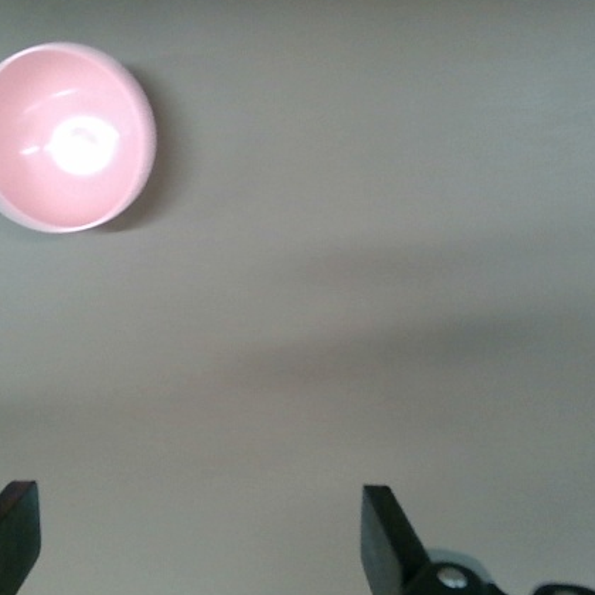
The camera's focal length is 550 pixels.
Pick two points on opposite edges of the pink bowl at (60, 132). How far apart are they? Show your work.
Actual size ≈ 13.5 cm
Edges: (41, 46), (78, 228)
Size in the image = √((78 − 41)² + (228 − 46)²) = 186 px
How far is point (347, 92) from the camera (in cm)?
44.7
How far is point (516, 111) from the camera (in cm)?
44.8
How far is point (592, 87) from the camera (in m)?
0.443
